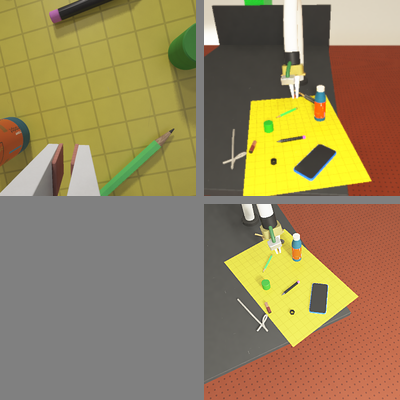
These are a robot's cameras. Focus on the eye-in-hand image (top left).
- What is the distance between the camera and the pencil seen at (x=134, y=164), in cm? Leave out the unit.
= 16.7
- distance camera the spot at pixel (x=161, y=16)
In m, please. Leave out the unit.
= 0.169
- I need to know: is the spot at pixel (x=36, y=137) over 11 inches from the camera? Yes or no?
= no
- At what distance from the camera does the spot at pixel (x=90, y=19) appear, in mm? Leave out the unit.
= 174
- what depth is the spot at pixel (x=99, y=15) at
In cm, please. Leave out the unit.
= 17.4
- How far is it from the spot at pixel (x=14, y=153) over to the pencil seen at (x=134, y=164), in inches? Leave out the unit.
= 4.7
